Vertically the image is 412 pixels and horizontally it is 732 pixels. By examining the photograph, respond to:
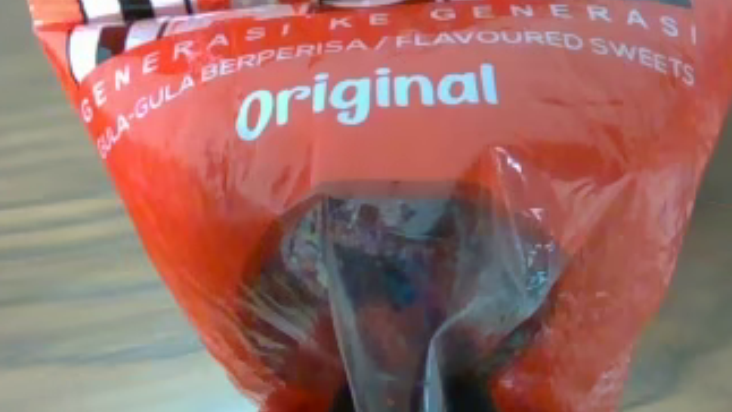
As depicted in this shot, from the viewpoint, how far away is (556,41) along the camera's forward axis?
0.105 metres

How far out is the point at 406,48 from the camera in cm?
10.5

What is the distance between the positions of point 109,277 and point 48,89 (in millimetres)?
50

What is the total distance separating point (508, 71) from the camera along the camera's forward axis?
102 mm

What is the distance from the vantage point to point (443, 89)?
10.2 cm

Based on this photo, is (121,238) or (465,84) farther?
(121,238)

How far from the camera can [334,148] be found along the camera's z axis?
0.101m

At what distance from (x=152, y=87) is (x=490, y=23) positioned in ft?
0.165

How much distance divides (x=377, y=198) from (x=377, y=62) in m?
0.020

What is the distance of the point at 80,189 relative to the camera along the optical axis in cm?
18.6

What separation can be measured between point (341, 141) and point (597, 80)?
0.124ft

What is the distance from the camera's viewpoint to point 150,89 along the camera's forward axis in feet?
0.357

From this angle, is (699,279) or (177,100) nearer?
(177,100)

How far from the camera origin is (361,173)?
0.326 feet

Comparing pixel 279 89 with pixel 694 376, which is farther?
pixel 694 376

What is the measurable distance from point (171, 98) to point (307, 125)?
2.1 centimetres

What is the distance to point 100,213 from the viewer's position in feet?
0.606

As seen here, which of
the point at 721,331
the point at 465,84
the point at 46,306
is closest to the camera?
the point at 465,84

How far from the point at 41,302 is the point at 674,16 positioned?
15.7 centimetres

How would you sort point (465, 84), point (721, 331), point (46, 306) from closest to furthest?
1. point (465, 84)
2. point (721, 331)
3. point (46, 306)

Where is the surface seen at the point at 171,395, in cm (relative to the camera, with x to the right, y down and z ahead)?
(-4.6, 4.5, 18.1)

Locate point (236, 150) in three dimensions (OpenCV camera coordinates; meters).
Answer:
(-0.018, -0.008, 0.103)

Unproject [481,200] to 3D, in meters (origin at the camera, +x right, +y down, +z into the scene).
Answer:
(0.016, -0.001, 0.098)
